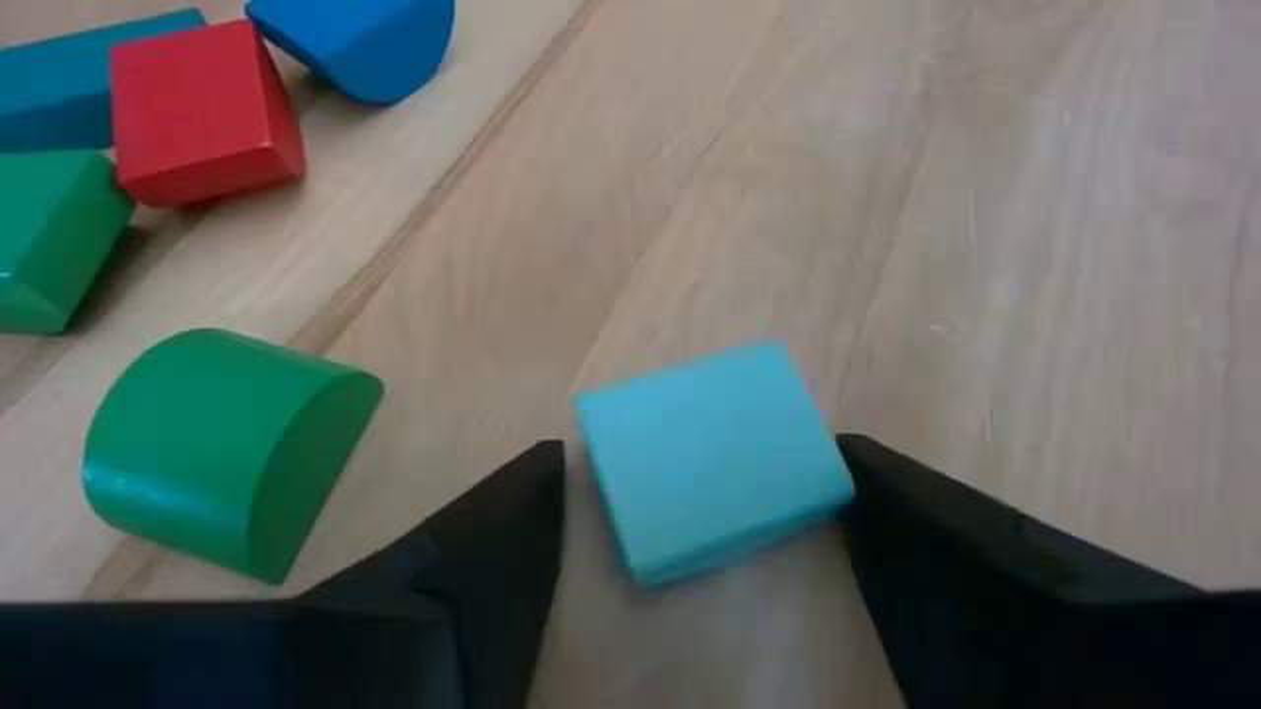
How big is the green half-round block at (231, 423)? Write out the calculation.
True span ~ 3.5 cm
Endpoints: (184, 551), (262, 341)
Span in the image = sqrt((262 - 184)**2 + (551 - 341)**2) = 224 px
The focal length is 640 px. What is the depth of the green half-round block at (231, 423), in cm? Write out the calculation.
Distance = focal length * true span / span in the image = 640 * 3.5 / 224 = 10.0 cm
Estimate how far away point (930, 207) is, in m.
0.14
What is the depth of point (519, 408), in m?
0.12
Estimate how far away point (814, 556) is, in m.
0.11
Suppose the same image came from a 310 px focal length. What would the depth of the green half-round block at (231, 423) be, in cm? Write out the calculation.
Distance = focal length * true span / span in the image = 310 * 3.5 / 224 = 4.8 cm
